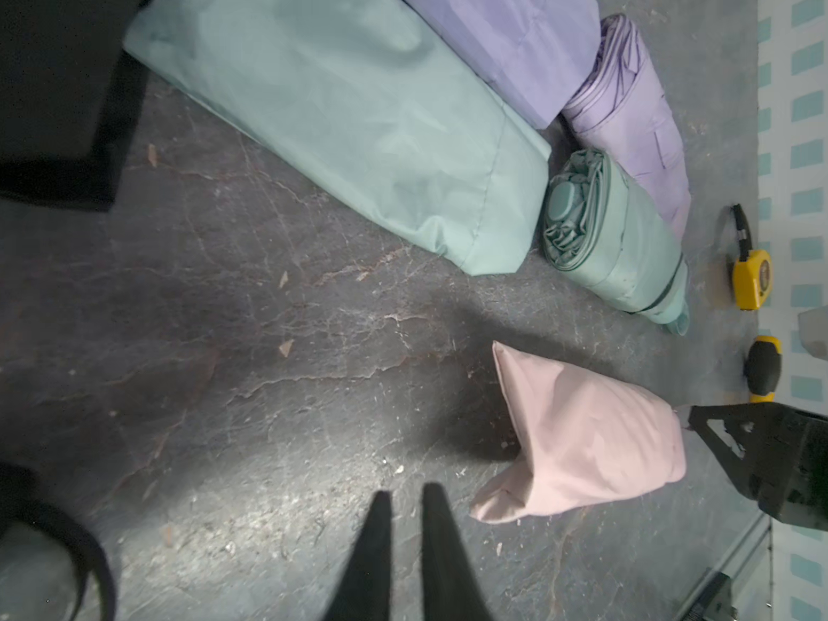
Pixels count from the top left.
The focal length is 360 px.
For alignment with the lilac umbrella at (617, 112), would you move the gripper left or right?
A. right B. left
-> A
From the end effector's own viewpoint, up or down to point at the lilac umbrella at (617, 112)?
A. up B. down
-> A
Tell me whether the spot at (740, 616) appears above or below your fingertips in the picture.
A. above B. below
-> B
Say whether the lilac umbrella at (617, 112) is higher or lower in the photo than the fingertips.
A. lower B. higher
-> B
